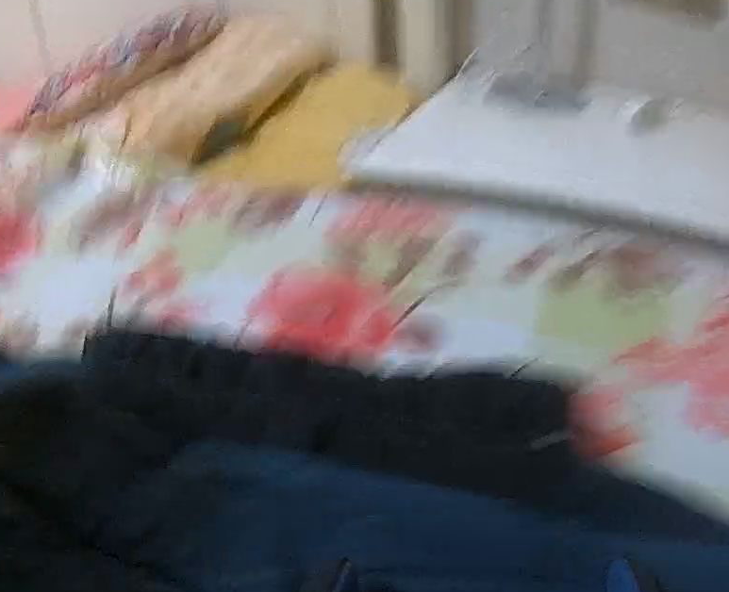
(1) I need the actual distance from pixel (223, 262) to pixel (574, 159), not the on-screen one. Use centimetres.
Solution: around 53 cm
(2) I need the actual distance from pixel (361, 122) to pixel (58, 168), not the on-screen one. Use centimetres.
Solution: around 50 cm
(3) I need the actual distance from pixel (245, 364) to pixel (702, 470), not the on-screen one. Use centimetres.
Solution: around 18 cm
